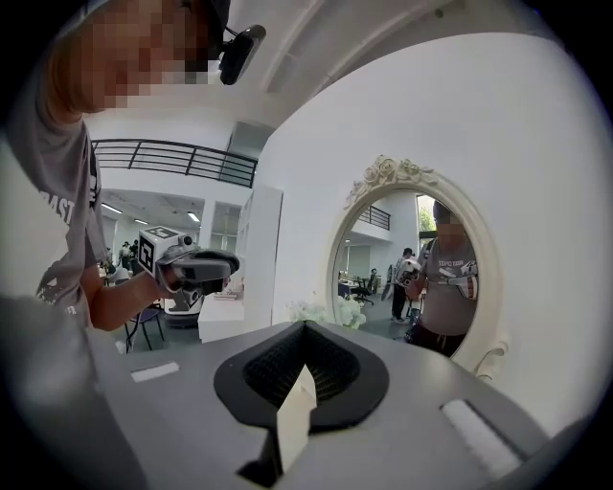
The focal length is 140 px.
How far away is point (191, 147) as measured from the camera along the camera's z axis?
2459mm

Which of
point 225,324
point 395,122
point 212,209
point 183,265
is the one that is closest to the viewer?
point 183,265

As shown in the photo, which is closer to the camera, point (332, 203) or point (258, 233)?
point (332, 203)

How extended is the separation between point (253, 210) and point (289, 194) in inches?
13.17

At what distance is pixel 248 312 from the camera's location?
1119 millimetres

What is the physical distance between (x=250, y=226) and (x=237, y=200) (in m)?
2.280

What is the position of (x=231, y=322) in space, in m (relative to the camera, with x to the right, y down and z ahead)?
(-0.615, 0.612, 1.028)

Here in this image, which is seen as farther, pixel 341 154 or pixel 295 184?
pixel 295 184

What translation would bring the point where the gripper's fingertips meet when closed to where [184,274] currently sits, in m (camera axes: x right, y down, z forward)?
(-0.195, -0.008, 0.089)

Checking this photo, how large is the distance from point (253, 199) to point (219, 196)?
89.12 inches

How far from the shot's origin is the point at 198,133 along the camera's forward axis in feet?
8.820

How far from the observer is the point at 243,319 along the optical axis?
3.586 feet

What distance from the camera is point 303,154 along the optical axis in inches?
39.37

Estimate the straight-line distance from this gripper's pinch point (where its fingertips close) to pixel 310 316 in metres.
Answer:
0.436

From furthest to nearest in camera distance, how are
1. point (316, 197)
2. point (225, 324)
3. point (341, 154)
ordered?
point (225, 324) → point (316, 197) → point (341, 154)

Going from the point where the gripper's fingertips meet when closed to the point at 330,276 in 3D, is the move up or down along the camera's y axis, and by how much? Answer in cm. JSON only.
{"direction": "down", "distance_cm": 6.5}

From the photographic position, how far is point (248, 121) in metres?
3.301

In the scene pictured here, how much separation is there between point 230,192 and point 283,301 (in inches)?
114.61

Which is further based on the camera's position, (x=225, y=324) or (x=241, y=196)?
(x=241, y=196)

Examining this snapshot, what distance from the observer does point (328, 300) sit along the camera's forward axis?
0.562 meters

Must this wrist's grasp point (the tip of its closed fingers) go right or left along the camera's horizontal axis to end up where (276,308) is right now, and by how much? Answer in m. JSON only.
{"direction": "left", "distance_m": 0.247}

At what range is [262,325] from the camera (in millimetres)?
1178

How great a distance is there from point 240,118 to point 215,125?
0.778 metres

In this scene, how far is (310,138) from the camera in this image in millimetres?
927

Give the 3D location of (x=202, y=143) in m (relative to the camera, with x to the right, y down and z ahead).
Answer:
(-2.650, -2.639, 2.750)

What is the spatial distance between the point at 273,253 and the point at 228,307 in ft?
2.394

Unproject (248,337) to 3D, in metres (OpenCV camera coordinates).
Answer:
(-0.034, 0.052, 0.073)
